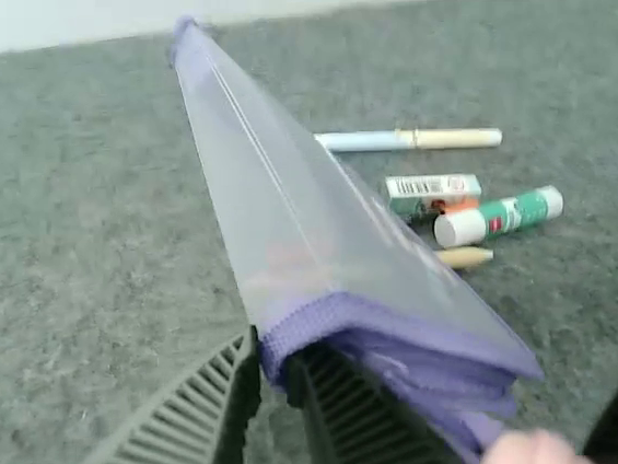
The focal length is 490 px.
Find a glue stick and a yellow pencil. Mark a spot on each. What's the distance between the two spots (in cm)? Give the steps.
Glue stick: pixel (497, 218), depth ≈ 28.5 cm
Yellow pencil: pixel (465, 257), depth ≈ 27.5 cm
Offset in the image plane ≈ 3.1 cm
Depth offset = 28.5 − 27.5 = 1.0 cm
Straight-line distance = √(offset in the image plane² + depth offset²) = √(3.1² + 1.0²) = 3.3 cm
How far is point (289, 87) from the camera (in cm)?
38.9
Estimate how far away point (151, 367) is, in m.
0.228
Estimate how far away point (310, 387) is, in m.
0.104
